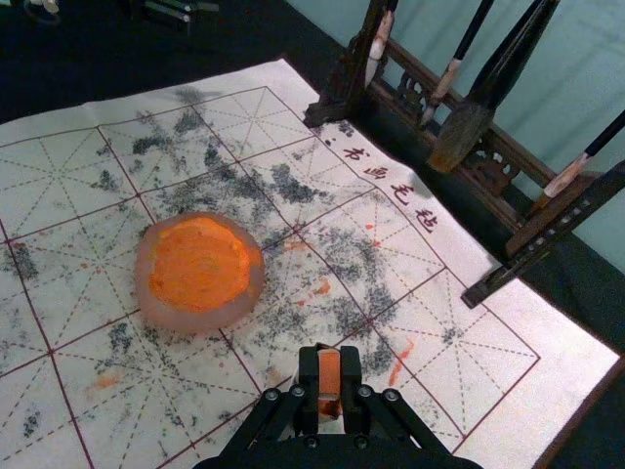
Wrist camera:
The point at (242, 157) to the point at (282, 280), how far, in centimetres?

Approximately 14.3 cm.

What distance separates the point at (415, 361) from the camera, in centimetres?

Approximately 28.5 cm.

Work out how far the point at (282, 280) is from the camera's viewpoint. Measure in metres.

Approximately 0.305 m.

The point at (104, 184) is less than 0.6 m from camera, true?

Yes.

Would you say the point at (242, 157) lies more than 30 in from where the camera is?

No.

